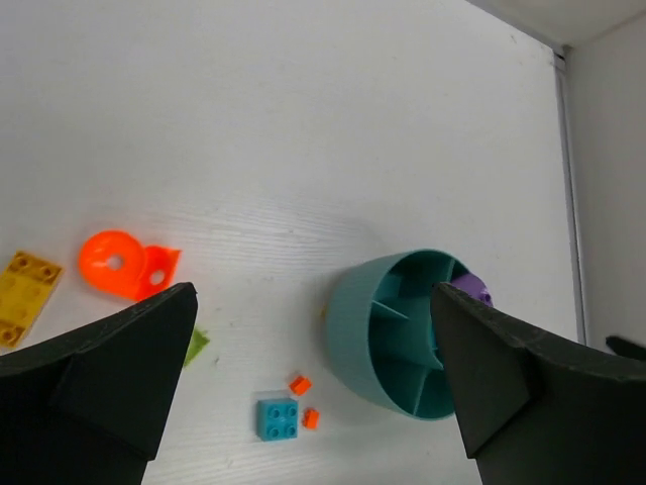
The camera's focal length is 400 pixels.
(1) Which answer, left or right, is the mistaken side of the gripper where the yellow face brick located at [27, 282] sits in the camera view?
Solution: right
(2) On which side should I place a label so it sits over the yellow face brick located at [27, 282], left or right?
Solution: left
